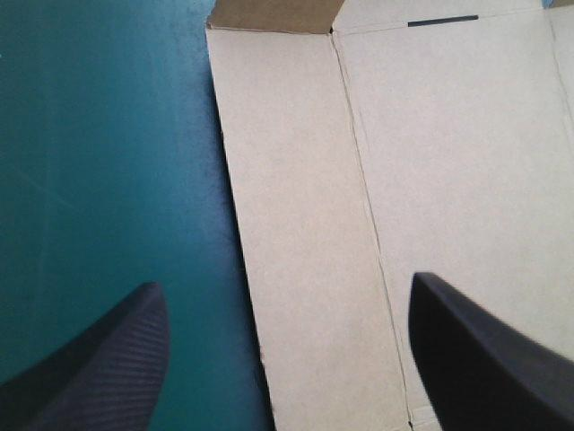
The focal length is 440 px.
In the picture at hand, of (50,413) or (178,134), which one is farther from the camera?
(178,134)

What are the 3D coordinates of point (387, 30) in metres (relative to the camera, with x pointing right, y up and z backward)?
(0.077, 0.122, -0.332)

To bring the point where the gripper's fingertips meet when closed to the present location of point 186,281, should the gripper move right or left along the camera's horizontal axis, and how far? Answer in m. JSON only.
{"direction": "left", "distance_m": 0.065}

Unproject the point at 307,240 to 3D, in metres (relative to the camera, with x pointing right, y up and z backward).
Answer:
(0.016, -0.032, -0.303)

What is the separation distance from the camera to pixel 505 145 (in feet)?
1.100

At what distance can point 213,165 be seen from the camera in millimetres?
301

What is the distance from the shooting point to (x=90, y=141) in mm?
292

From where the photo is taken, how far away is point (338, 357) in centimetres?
29.5

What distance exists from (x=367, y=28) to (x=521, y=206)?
175 millimetres

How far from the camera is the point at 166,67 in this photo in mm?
305

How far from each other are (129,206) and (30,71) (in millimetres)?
109

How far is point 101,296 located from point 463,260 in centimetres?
24.6

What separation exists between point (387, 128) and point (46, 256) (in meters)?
0.242

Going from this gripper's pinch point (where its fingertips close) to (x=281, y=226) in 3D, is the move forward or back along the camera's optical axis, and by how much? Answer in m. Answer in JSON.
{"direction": "forward", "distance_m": 0.180}

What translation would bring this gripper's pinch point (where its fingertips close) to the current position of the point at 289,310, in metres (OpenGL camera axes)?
(0.002, -0.045, -0.172)

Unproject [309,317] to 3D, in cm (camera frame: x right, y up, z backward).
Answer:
(1.7, -8.2, -29.5)

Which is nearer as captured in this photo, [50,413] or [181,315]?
[50,413]

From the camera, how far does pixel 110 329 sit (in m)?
0.090

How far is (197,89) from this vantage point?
0.306 meters

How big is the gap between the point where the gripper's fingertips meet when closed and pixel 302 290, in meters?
0.180

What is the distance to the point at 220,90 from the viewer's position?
12.07 inches

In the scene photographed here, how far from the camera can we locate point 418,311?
112 millimetres

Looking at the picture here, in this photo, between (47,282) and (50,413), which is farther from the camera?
(47,282)

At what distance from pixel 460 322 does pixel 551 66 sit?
0.335m

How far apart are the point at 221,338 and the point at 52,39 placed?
226 millimetres
